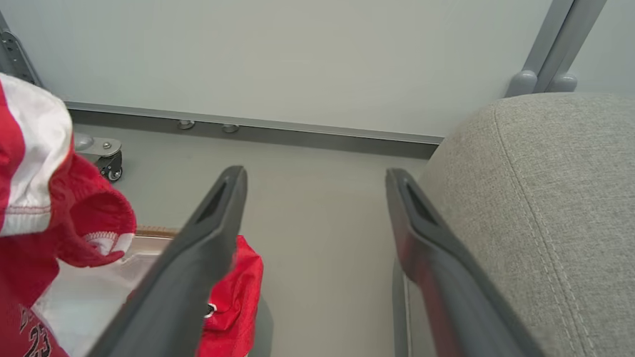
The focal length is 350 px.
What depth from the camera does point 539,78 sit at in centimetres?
58.1

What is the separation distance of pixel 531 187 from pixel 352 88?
0.419 meters

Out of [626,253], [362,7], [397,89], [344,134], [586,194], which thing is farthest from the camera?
[344,134]

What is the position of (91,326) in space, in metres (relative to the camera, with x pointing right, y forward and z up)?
(-0.284, 0.436, -0.187)

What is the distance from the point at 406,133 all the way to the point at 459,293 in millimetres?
651

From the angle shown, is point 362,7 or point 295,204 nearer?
point 362,7

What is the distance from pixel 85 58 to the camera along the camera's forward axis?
0.640m

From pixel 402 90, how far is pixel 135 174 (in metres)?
0.549

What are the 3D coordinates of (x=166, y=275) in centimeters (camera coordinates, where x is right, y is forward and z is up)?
(-3.1, 7.2, -2.0)

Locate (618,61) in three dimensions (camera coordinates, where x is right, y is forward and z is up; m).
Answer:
(0.481, 0.546, 0.186)

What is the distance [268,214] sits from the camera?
2.092 ft

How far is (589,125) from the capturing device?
0.945 feet

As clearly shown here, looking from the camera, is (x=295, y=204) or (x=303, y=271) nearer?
(x=303, y=271)

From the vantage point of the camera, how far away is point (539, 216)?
0.807 ft

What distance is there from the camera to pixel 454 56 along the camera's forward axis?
1.872 ft

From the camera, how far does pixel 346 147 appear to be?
0.769 meters

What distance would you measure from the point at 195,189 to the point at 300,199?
207mm

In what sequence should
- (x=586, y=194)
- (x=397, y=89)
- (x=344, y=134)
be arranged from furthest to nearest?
(x=344, y=134), (x=397, y=89), (x=586, y=194)

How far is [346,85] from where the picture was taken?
24.86 inches

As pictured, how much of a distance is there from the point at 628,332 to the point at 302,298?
40.7cm

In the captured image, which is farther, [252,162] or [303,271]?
[252,162]

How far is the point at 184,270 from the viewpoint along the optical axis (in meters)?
0.074

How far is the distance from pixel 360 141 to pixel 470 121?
0.428m
